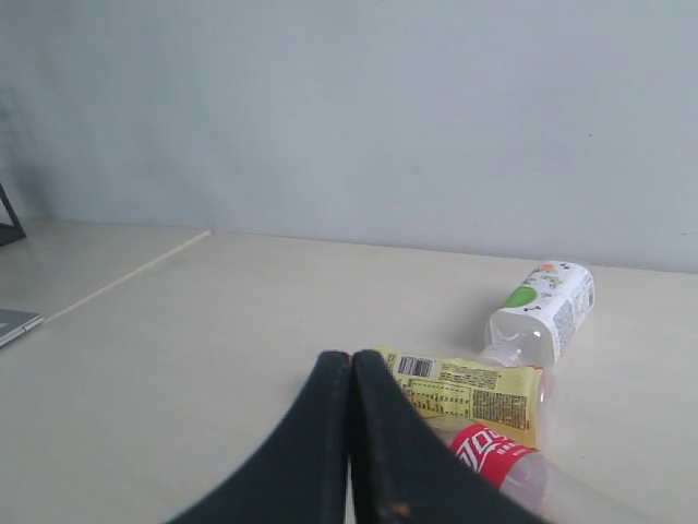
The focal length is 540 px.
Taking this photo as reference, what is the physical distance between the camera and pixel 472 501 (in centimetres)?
6.5

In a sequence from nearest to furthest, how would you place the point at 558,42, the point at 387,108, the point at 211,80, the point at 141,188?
1. the point at 558,42
2. the point at 387,108
3. the point at 211,80
4. the point at 141,188

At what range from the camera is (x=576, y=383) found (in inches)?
19.65

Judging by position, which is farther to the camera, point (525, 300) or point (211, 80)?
point (211, 80)

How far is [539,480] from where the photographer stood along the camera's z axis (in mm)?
402

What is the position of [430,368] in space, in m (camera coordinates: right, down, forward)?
(0.072, 0.110, 0.464)

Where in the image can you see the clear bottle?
(496, 456)

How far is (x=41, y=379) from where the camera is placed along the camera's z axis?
705mm

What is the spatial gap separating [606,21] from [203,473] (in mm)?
597

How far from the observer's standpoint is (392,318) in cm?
66.6

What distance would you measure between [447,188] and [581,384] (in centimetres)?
34.3

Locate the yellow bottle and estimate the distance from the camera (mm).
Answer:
(469, 391), 439 mm

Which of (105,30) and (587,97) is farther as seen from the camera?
(105,30)

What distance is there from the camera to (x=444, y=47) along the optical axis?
667 millimetres

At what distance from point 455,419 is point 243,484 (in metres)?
0.41

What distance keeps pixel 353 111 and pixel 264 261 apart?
29.8cm

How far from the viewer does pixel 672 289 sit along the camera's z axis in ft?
1.98

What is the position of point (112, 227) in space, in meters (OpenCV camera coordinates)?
(-0.555, -0.031, 1.283)

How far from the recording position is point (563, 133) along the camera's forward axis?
0.64 meters
